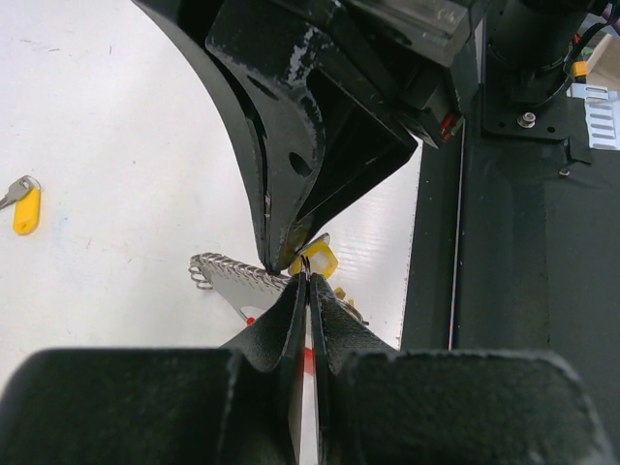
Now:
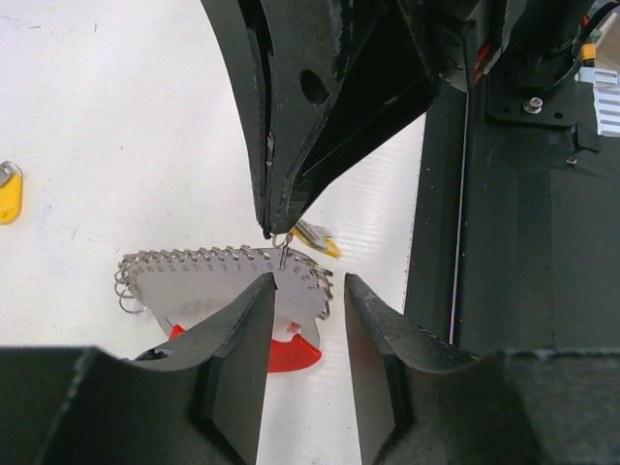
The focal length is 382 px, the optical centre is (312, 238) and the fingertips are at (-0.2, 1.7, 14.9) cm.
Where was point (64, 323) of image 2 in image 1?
[78, 329]
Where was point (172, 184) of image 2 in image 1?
[182, 197]
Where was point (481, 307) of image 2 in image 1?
[479, 313]
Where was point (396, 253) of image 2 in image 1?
[396, 261]
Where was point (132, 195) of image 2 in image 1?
[144, 207]
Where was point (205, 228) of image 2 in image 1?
[213, 238]
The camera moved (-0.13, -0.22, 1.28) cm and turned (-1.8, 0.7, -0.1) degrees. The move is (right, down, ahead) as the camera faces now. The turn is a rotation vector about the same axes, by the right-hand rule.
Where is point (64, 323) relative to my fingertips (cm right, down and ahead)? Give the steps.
Match in image 1: (78, 329)
Lens distortion: small
With the camera's turn undone = (78, 329) rotated by (1.8, -0.7, 0.1) degrees = (73, 317)
Parallax in x = 73 - 64 = 9 px, too small to triangulate
Depth by eye ≈ 28.1 cm
Right of the camera ≈ -18.5 cm
Down from the camera ≈ 6.3 cm
From the fingertips = (right, down, depth) - fingertips = (-18.5, 6.3, 28.1) - (-0.2, 1.7, 14.9) = (-18.3, 4.6, 13.2) cm
Between the fingers? no
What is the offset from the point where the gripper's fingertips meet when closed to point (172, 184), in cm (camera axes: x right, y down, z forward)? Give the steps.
Match in image 1: (182, 197)
Lens distortion: small
With the camera's turn undone = (182, 197) rotated by (1.8, -0.7, 0.1) degrees = (176, 184)
Parallax in x = 176 - 172 = 4 px, too small to triangulate
Depth by eye ≈ 31.8 cm
Right of the camera = (x - centre x) × depth / focal length = (172 - 312) × 31.8 / 382 = -11.7 cm
Down from the camera = (y - centre y) × depth / focal length = (184 - 238) × 31.8 / 382 = -4.5 cm
From the fingertips = (right, down, depth) - fingertips = (-11.7, -4.5, 31.8) - (-0.2, 1.7, 14.9) = (-11.5, -6.2, 16.9) cm
Between the fingers? no
